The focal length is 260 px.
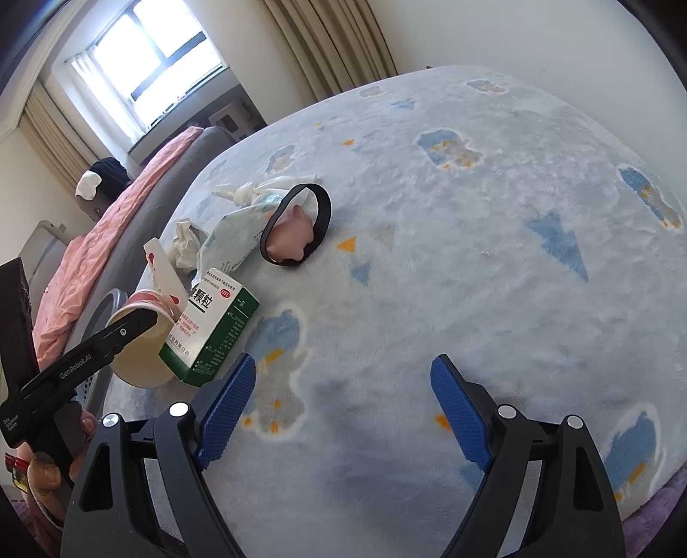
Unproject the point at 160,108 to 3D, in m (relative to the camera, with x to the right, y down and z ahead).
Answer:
(-1.985, -1.931, 1.824)

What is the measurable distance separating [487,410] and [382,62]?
196.4cm

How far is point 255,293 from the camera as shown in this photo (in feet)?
0.649

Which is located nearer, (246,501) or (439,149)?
(246,501)

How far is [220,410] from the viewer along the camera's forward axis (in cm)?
7.7

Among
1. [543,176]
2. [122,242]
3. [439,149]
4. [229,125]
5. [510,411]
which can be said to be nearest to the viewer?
[510,411]

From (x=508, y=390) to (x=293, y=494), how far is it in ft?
0.393

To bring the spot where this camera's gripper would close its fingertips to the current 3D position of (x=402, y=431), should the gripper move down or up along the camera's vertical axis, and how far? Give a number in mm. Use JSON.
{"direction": "down", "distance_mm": 31}

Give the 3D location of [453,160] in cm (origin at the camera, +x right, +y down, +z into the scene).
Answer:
(9.5, -11.1, 19.8)

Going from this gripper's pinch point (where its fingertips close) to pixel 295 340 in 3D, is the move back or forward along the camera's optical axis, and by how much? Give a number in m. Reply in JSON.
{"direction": "forward", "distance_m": 0.030}

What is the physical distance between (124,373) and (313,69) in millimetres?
1913

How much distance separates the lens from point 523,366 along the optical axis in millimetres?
100

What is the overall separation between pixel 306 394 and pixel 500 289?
0.397 ft

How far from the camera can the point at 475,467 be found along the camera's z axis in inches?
3.34

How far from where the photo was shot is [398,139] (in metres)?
0.248

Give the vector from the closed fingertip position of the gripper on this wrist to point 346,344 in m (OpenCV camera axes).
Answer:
(0.000, -0.005, 0.016)

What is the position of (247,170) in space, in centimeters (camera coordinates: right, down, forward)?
(-15.5, -18.6, 37.0)

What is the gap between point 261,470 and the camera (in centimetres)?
11.8

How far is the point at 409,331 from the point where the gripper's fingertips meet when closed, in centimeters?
3.6

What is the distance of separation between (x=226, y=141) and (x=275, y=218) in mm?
1119

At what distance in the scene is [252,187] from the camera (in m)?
0.263

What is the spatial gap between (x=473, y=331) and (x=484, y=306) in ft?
0.051

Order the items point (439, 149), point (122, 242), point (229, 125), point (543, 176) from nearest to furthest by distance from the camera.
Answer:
point (543, 176) → point (439, 149) → point (122, 242) → point (229, 125)

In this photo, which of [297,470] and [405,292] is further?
[405,292]

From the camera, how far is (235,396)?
0.296 ft

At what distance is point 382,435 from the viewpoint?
11.0 centimetres

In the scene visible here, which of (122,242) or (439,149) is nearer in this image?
(439,149)
